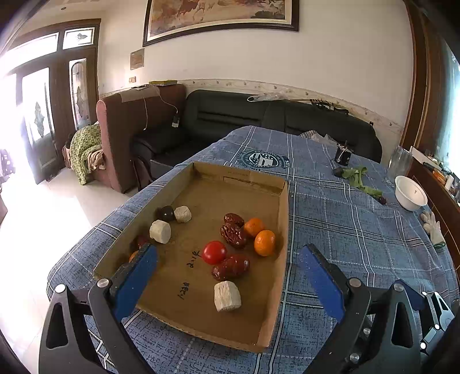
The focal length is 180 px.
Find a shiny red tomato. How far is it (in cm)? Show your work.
Position in the image: (214, 251)
Endpoints: (202, 258), (225, 246)
Size in pixels = √((225 - 202)² + (258 - 246)²) = 26 px
Physical size ≈ 3.2 cm
Depth = focal length × physical size / size in pixels = 180 × 3.2 / 26 = 22.2 cm
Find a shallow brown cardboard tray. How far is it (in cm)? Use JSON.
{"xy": [213, 191], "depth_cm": 35.2}
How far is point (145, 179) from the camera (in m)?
1.436
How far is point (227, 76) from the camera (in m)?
1.502
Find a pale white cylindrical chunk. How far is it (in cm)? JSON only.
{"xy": [160, 229], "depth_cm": 22.9}
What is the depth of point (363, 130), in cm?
107.3
